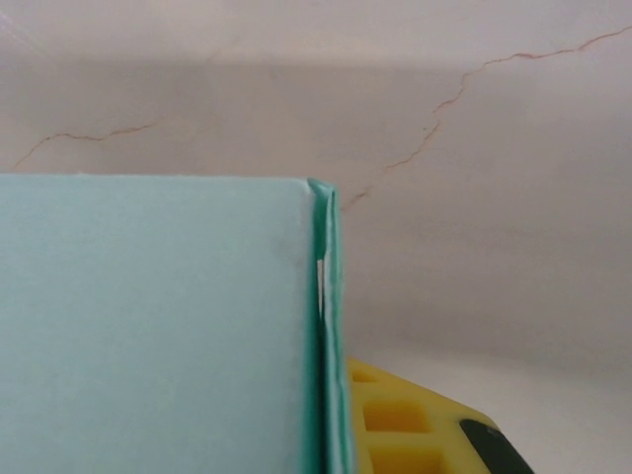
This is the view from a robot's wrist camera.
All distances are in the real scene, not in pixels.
- the point at <479, 33> distance from the point at <461, 252>: 106 mm
- the point at <408, 278> distance to camera: 164 mm
- the point at <505, 164> camera range: 166 mm
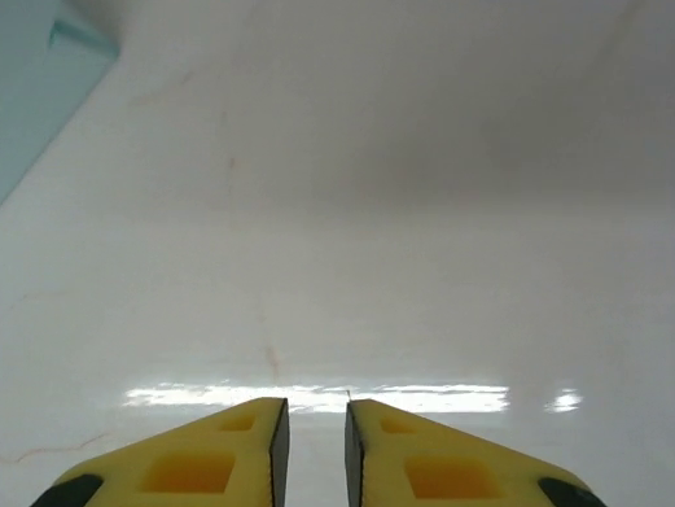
- the point at <368, 256> distance from the point at <298, 333>: 39 mm
- the point at <368, 256> distance to camera: 180 mm
- the point at <308, 247> camera range: 182 mm
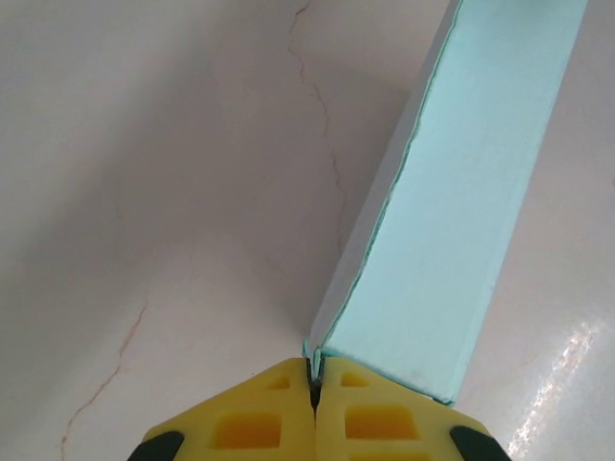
- the point at <587, 361> distance from the point at <81, 449>: 255 mm
- the point at <81, 449> distance to camera: 196 mm
- the point at <15, 124> camera range: 224 mm
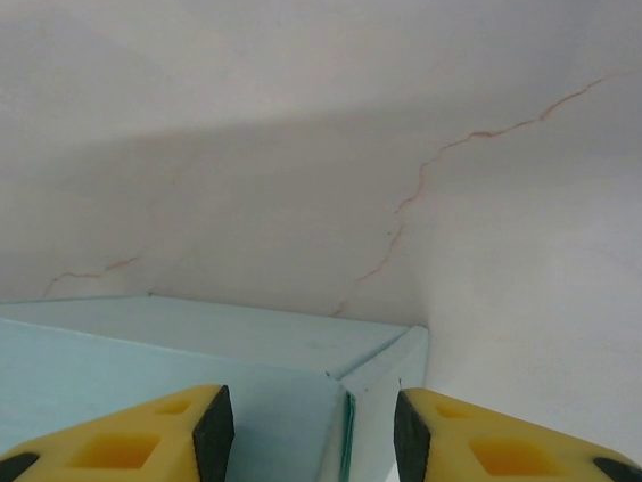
- the point at <357, 137> distance from the point at <236, 59>: 83 mm
- the point at <269, 433> distance to camera: 91 mm
- the point at <236, 59> camera range: 234 mm
